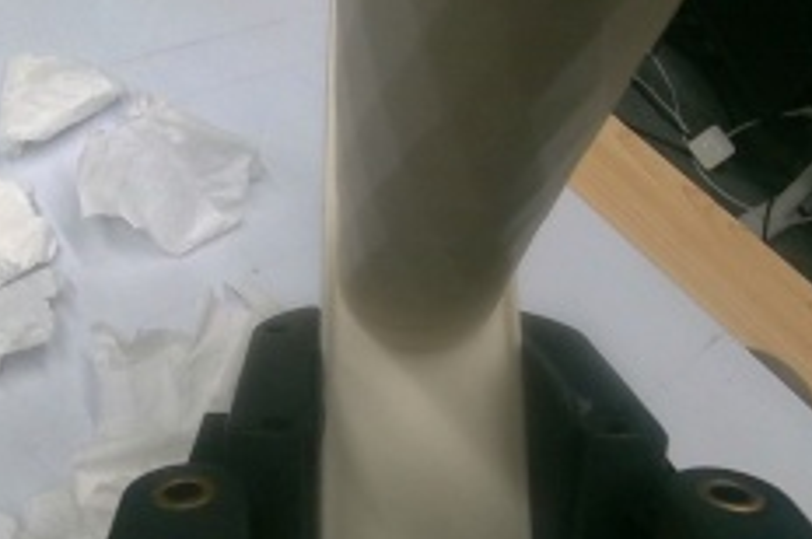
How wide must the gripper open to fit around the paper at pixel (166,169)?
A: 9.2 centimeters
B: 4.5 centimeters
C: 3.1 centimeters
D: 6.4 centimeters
D
